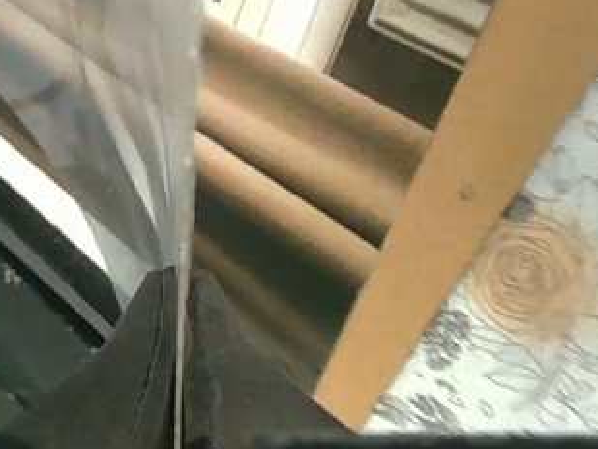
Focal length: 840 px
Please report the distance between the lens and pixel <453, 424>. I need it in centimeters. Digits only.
28.8
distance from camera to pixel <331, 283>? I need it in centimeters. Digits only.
30.5
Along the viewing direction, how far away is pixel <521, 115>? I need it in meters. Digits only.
0.259
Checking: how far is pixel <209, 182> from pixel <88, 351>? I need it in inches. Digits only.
4.7
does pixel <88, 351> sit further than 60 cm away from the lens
No
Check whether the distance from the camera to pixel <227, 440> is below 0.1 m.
Yes
